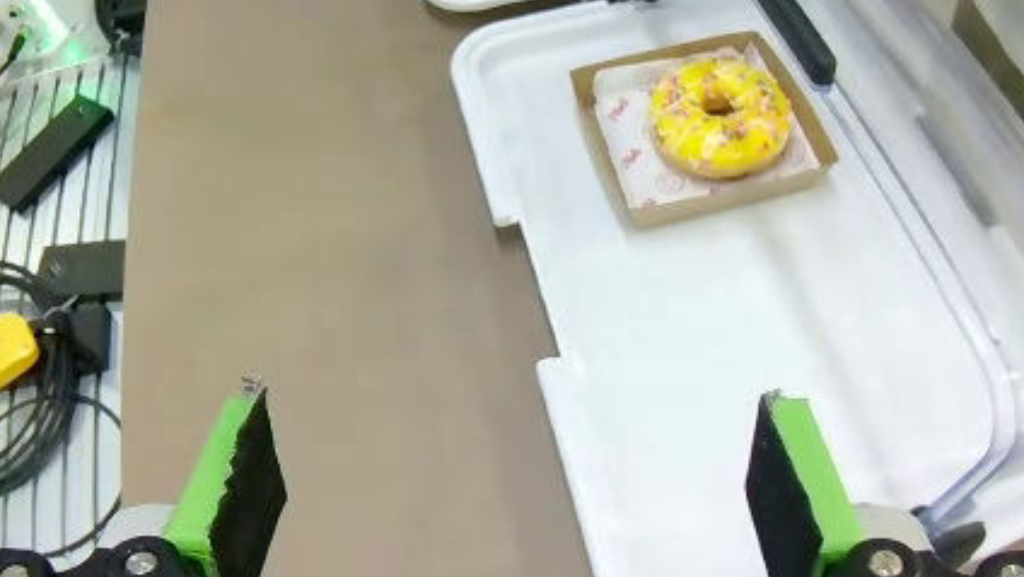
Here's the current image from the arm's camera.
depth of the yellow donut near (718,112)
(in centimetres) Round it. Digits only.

57

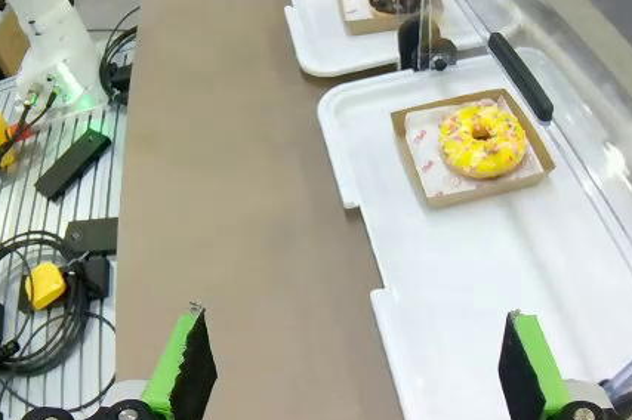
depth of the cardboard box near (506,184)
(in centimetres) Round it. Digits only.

53

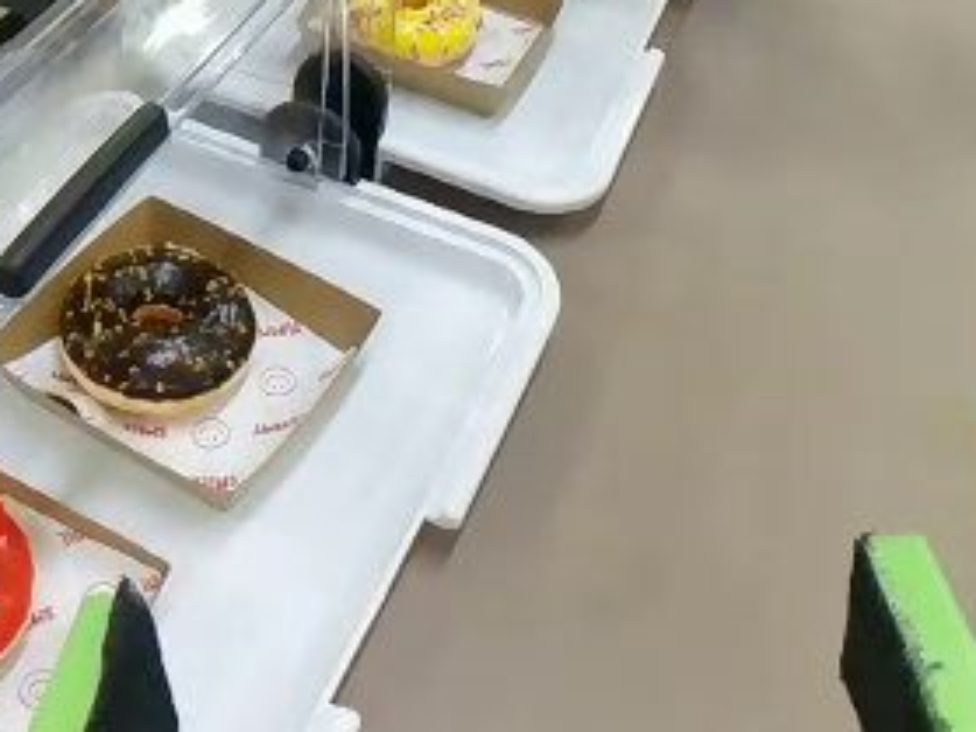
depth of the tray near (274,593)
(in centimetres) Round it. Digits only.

52

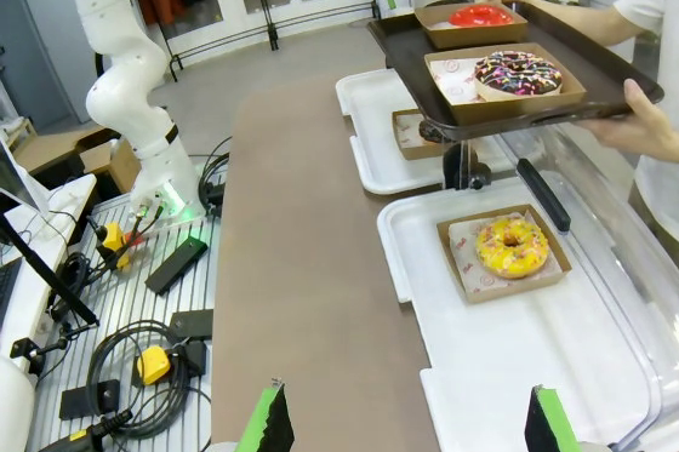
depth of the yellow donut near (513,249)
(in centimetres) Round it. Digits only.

55

